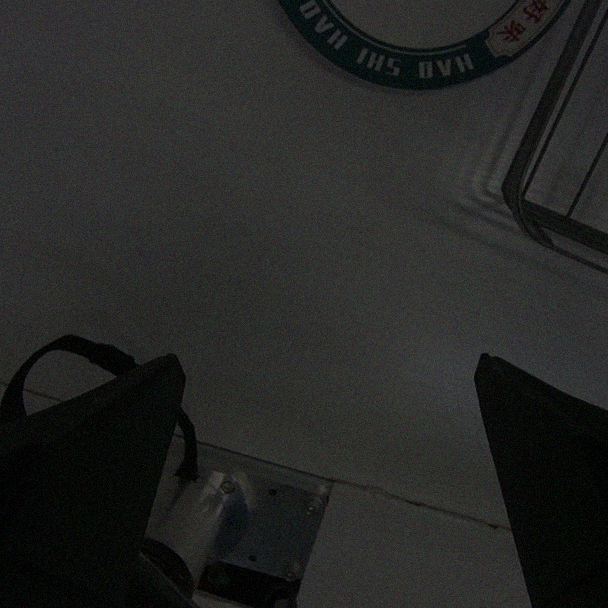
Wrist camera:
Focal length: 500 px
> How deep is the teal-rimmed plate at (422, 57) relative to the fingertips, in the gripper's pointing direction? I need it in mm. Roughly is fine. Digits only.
204
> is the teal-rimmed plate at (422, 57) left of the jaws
Nope.
